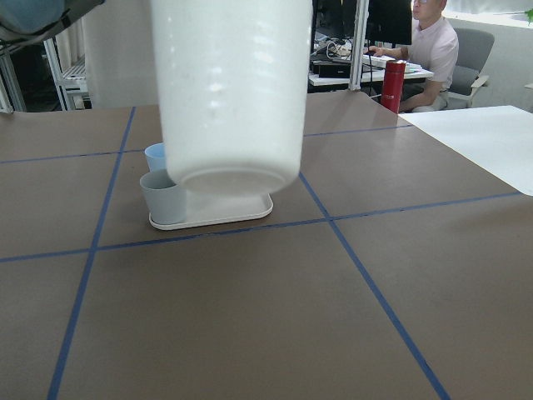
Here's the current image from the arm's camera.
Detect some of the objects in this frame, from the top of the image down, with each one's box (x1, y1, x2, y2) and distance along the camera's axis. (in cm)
1. red bottle: [381, 60, 406, 113]; 129.2 cm
2. white desk: [401, 106, 533, 195]; 125.8 cm
3. gray cup: [140, 169, 187, 225]; 63.3 cm
4. white tray: [149, 192, 273, 230]; 71.8 cm

